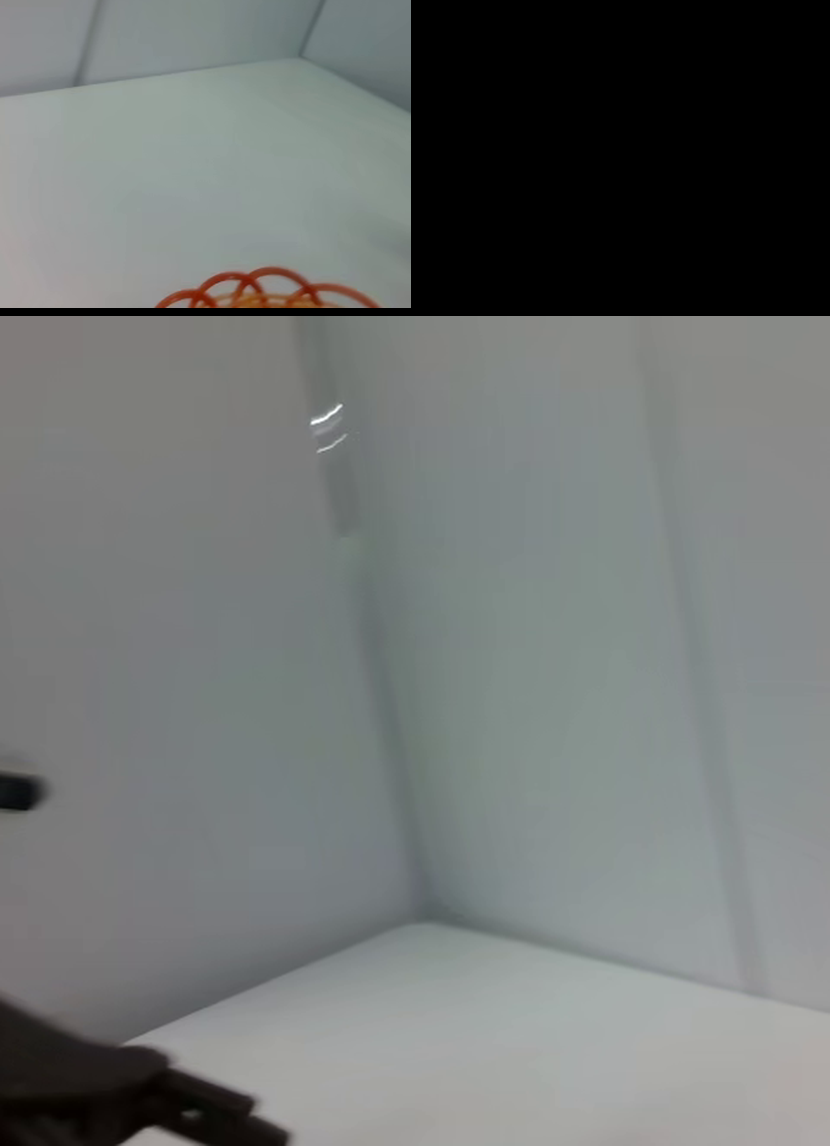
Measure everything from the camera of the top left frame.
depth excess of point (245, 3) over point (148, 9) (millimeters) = 122
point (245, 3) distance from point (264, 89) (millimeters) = 88
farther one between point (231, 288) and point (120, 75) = point (120, 75)
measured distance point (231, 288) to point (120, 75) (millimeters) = 269
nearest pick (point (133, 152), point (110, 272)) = point (110, 272)
